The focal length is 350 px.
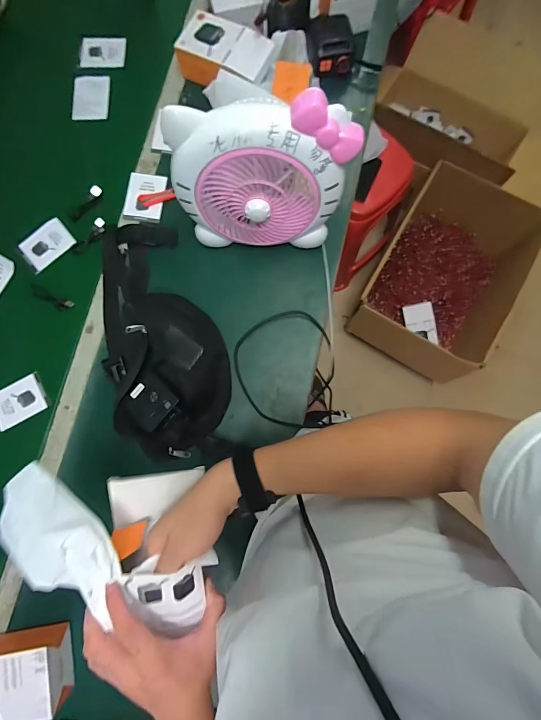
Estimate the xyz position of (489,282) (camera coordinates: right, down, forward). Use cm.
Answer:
(86.7, -30.8, 139.9)

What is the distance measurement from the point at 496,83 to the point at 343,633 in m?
2.544

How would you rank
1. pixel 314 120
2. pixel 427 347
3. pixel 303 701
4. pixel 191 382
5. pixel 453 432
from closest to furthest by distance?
pixel 303 701 < pixel 453 432 < pixel 314 120 < pixel 191 382 < pixel 427 347

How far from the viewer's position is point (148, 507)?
382 millimetres

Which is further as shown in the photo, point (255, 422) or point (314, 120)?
point (255, 422)

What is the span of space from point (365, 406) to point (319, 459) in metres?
1.104

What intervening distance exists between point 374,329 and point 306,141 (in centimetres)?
87.0

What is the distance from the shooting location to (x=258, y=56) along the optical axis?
26.79 inches

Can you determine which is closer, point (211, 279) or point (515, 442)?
point (515, 442)

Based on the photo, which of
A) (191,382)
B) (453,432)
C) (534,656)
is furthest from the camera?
(191,382)

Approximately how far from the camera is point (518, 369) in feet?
5.522

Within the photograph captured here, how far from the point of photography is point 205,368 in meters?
0.608

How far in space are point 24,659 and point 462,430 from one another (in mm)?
684

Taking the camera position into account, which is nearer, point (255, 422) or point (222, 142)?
point (222, 142)

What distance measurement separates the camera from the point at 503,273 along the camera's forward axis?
53.06 inches

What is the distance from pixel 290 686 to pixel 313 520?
0.456 ft

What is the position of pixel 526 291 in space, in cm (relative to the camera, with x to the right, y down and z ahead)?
(114.0, -30.3, 157.1)

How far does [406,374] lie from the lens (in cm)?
125.4

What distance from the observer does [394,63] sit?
138.5cm

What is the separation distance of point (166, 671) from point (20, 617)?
1.475ft

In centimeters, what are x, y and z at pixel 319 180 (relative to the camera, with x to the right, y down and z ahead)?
(7.0, -25.8, 50.8)

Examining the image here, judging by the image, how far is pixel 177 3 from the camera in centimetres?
81.3

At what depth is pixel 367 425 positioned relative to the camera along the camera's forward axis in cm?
29.9
